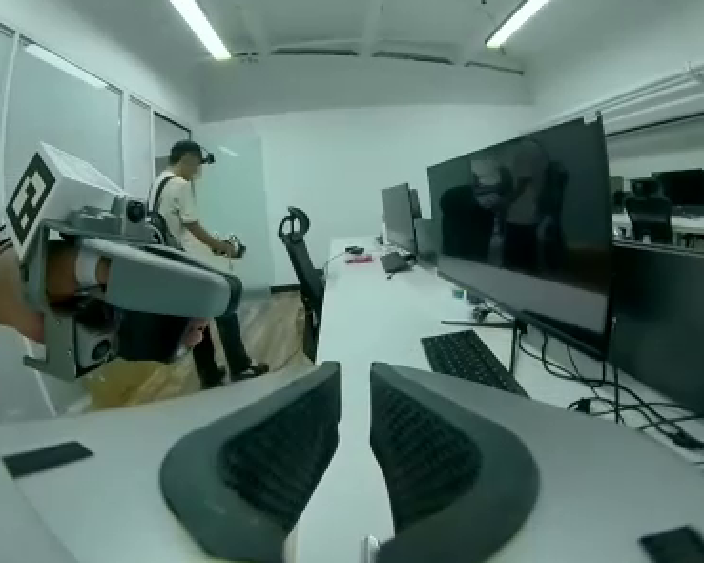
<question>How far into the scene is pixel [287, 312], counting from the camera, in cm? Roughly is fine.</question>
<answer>In camera coordinates, pixel [287, 312] has a depth of 335 centimetres.</answer>
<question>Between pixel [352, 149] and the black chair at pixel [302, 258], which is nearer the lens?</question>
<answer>Of the black chair at pixel [302, 258] and pixel [352, 149], the camera is closer to the black chair at pixel [302, 258].</answer>
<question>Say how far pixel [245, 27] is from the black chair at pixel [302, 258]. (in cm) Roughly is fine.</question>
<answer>Going straight from pixel [245, 27] to the black chair at pixel [302, 258] covers 355 centimetres.</answer>
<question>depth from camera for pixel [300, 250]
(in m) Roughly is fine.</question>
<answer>In camera coordinates, pixel [300, 250] has a depth of 1.42 metres.</answer>
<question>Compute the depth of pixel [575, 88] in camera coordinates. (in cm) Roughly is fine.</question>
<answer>Seen from the camera, pixel [575, 88] lies at a depth of 273 centimetres.</answer>
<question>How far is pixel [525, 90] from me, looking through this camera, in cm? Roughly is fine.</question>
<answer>The camera sees pixel [525, 90] at a depth of 363 centimetres.</answer>
